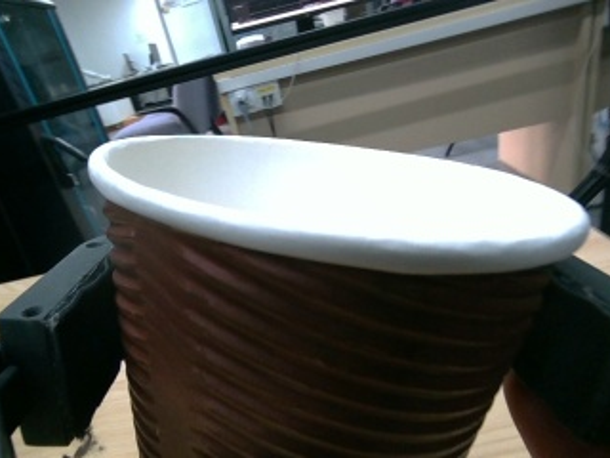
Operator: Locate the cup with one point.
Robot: column 321, row 315
